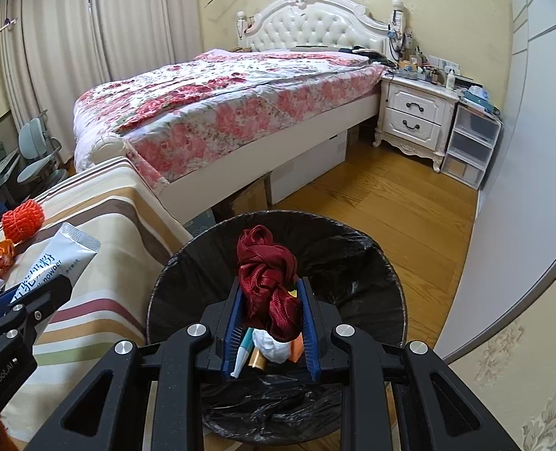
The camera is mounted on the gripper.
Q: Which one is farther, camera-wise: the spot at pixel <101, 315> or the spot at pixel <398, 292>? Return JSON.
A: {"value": "spot at pixel <398, 292>"}
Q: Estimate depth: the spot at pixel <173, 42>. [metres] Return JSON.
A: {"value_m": 2.120}
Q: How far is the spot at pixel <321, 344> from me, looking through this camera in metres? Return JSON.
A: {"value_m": 0.073}
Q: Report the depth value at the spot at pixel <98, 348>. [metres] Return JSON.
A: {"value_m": 0.125}
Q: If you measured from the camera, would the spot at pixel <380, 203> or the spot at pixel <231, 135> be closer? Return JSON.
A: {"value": "spot at pixel <231, 135>"}
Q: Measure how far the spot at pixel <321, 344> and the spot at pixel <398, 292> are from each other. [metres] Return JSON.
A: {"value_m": 0.185}
